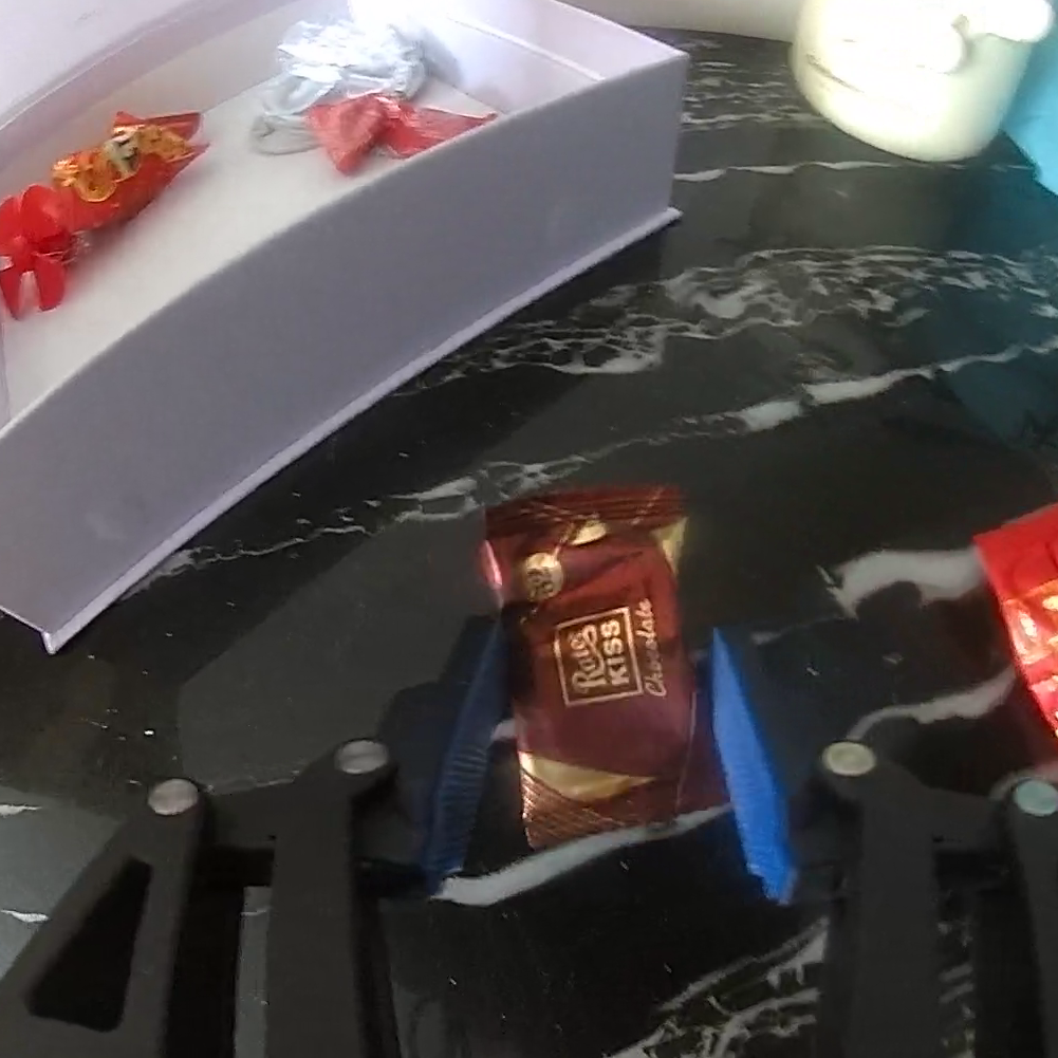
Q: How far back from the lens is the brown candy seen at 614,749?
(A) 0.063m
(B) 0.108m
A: B
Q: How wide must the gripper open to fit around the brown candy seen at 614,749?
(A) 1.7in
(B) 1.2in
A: B
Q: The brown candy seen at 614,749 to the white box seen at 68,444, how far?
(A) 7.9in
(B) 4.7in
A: B
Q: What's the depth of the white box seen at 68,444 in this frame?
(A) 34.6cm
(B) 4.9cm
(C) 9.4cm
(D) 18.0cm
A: C
